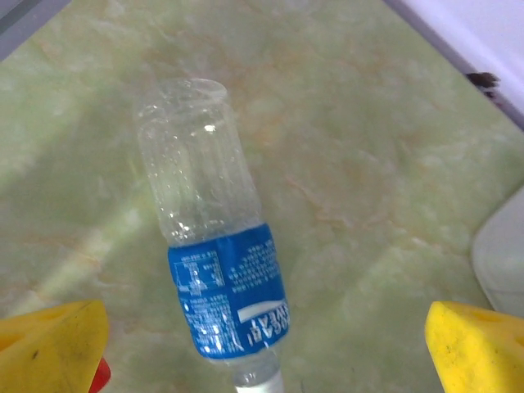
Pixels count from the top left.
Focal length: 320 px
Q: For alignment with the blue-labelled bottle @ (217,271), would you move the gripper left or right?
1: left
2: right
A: 1
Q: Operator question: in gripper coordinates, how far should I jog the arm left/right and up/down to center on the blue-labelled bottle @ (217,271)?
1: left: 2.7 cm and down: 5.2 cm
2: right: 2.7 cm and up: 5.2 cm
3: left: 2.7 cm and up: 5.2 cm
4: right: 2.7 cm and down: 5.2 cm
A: 1
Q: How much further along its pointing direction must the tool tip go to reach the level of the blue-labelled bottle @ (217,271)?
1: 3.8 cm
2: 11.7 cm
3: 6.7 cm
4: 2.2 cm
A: 3
